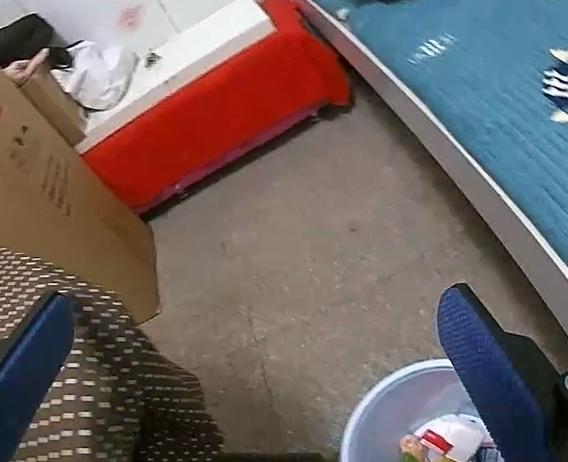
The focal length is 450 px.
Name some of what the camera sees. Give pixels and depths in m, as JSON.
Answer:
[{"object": "bin", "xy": [431, 446], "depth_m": 0.717}]

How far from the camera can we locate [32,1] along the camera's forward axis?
1180mm

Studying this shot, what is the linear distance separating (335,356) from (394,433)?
10.42 inches

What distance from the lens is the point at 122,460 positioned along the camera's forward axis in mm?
236

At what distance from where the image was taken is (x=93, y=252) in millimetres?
1065

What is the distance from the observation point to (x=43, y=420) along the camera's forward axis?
23.7 centimetres

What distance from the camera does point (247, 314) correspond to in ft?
3.68

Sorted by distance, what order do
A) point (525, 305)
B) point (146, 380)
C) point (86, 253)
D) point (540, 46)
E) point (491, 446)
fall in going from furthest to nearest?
point (86, 253)
point (525, 305)
point (491, 446)
point (540, 46)
point (146, 380)

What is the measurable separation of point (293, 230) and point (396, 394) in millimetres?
643

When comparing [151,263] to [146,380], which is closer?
[146,380]

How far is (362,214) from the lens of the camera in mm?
1148

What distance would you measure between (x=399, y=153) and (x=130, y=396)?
105.2cm

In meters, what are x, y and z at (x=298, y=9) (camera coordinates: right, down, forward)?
(0.054, -0.700, 1.322)

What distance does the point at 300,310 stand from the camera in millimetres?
1066

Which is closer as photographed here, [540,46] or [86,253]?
[540,46]

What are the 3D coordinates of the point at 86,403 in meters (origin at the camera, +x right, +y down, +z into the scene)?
(-0.113, 0.106, 0.237)

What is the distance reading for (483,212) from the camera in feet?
2.16

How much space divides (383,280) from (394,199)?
0.23 metres
